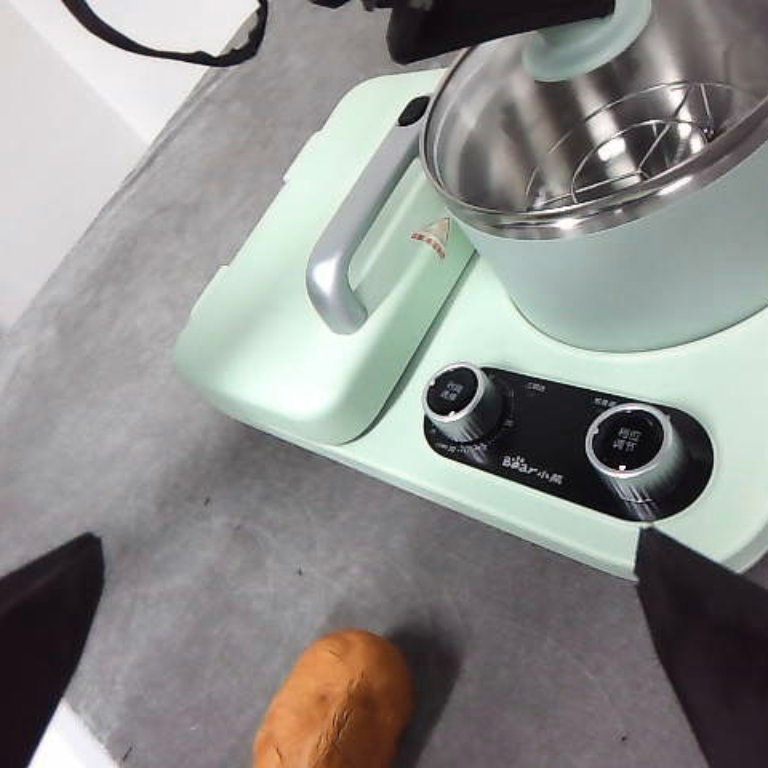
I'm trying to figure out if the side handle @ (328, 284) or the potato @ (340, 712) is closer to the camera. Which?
The potato
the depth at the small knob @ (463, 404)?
0.323 m
